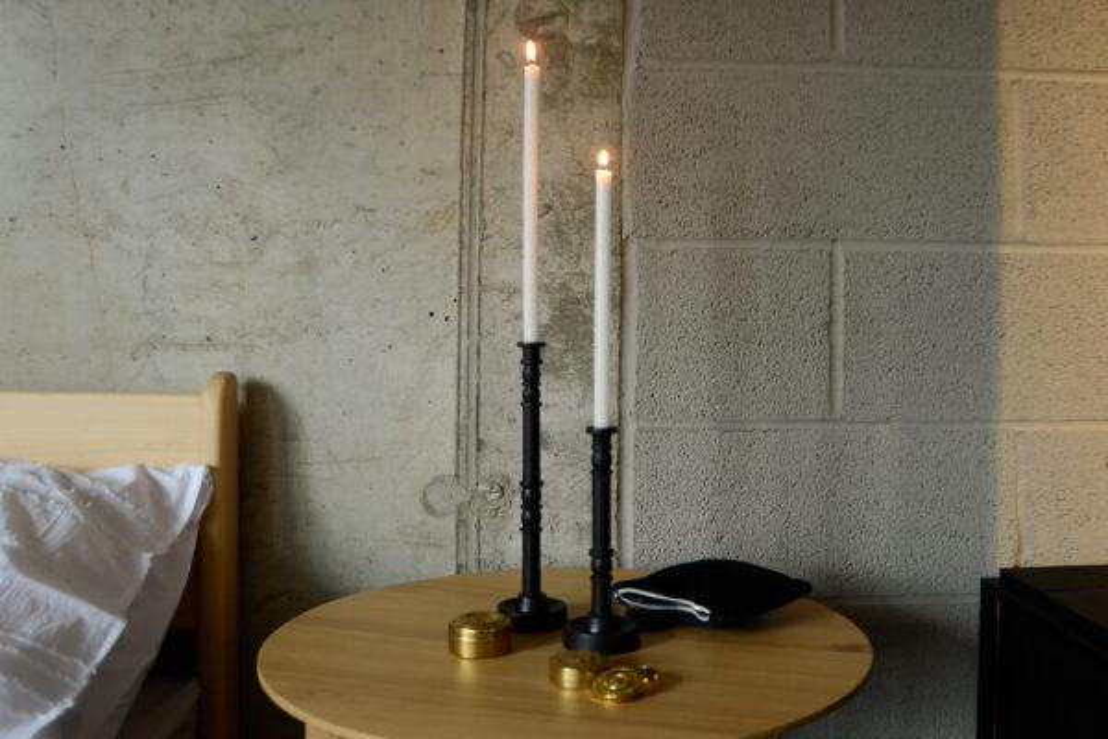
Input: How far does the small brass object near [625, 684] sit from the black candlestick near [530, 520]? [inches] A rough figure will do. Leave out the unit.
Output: 8
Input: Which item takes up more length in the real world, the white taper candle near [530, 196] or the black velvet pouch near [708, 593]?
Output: white taper candle
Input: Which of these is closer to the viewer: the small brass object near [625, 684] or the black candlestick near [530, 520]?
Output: small brass object
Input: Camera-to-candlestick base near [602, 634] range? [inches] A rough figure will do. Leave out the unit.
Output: 44
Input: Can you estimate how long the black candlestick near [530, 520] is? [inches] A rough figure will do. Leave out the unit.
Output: 11
